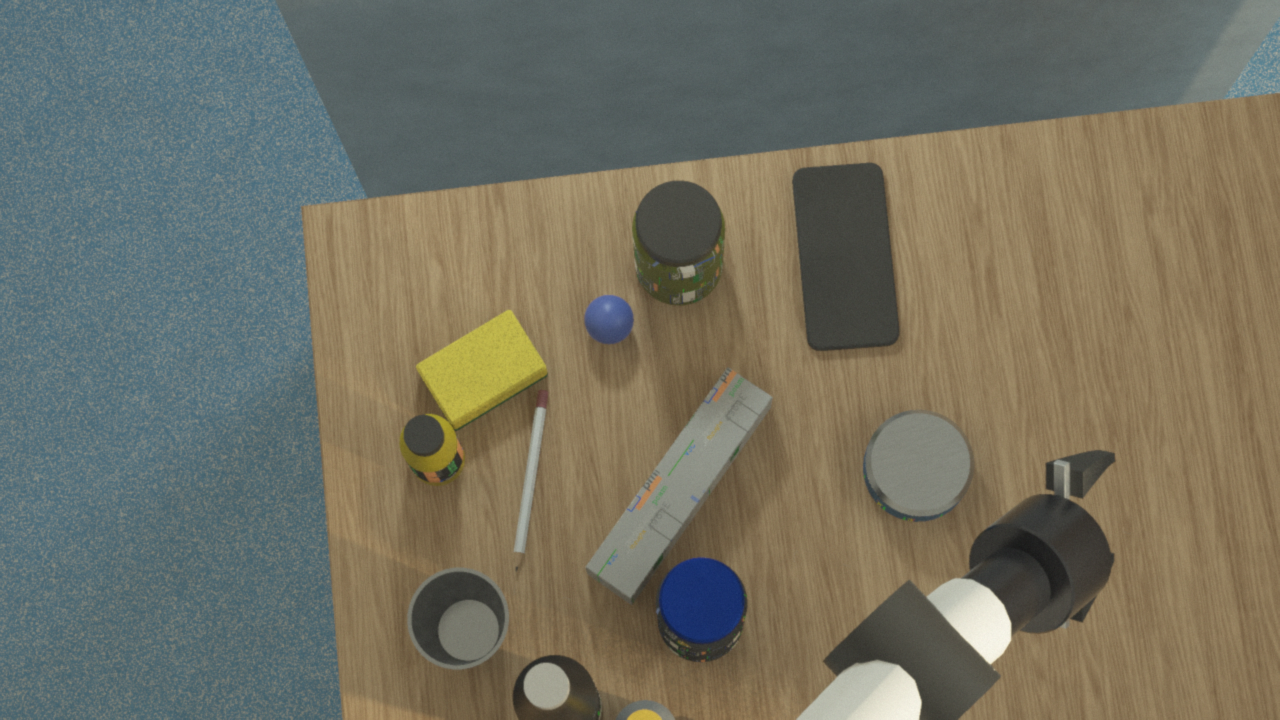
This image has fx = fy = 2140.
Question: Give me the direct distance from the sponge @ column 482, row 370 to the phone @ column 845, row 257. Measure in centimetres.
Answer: 31 cm.

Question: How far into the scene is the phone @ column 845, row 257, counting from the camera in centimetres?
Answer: 174 cm.

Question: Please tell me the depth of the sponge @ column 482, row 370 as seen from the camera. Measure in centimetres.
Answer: 170 cm.

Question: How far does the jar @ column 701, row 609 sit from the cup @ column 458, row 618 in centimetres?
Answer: 22 cm.

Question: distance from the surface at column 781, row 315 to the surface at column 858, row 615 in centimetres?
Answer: 25 cm.

